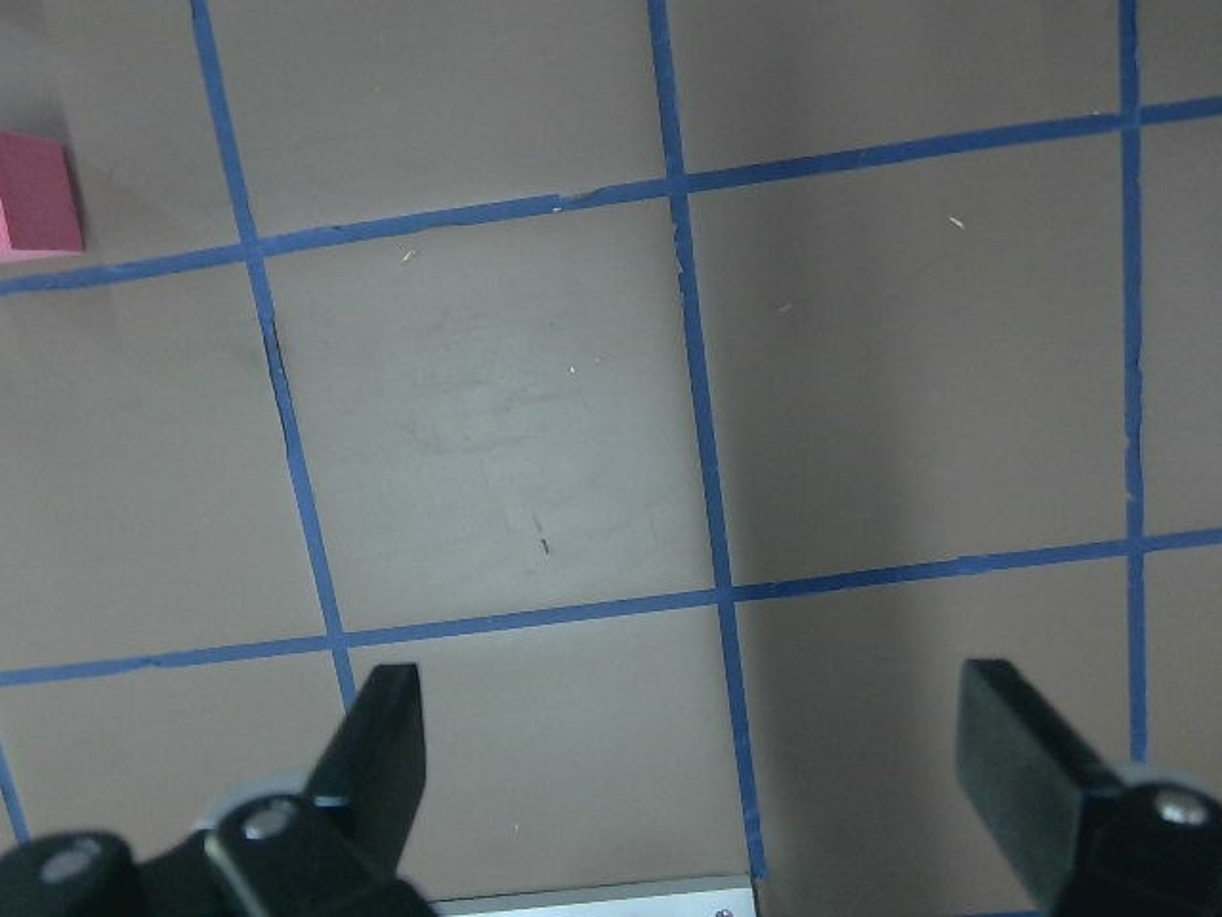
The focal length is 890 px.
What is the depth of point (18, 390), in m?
0.52
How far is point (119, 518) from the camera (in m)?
0.54
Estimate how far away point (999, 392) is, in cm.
50.2
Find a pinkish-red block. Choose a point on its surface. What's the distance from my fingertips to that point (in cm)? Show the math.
Where the fingertips would meet: pixel (690, 672), depth ≈ 15.9 cm
Pinkish-red block: pixel (41, 224), depth ≈ 47.0 cm
Forward = object depth - fingertip depth = 47.0 - 15.9 = 31.1 cm
Right of the fingertips ≈ -32.1 cm
Down from the fingertips ≈ -16.1 cm
Straight-line distance = √(forward² + right² + down²) = √(31.1² + (-32.1)² + (-16.1)²) = 47.5 cm
